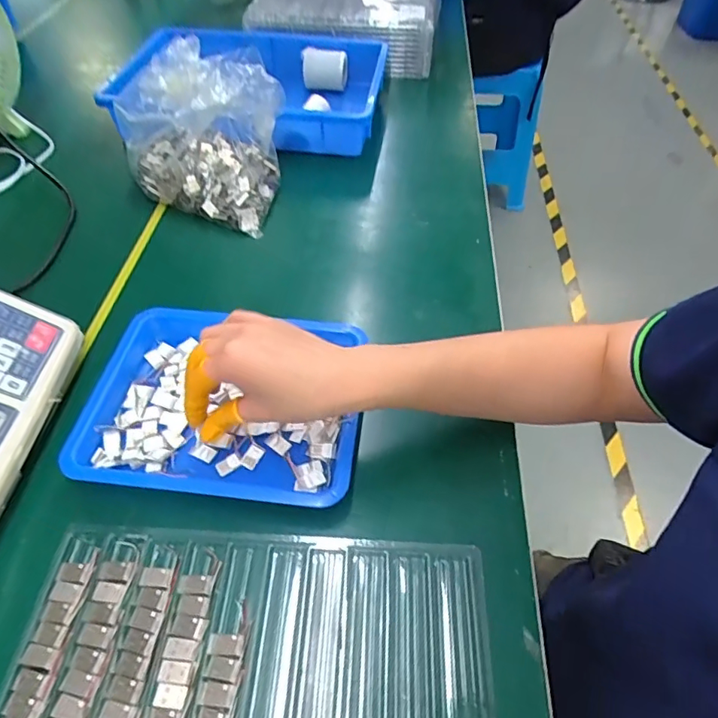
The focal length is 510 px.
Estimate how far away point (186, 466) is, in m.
0.410
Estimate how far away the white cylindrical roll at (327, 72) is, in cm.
79.3
